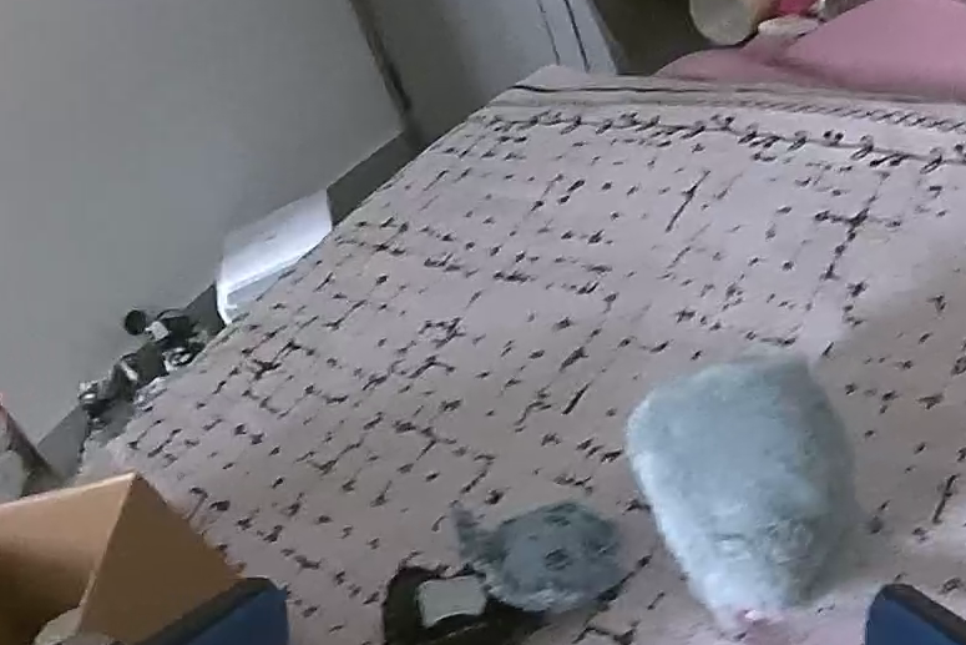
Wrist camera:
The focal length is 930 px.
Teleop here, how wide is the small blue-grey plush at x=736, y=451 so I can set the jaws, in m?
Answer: about 0.067 meters
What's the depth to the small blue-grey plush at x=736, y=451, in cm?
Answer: about 28.8 centimeters
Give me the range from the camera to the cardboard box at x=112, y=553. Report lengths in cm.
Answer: about 30.9 centimeters
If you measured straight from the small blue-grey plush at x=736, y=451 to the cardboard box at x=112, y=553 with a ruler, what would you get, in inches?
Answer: about 8.9 inches
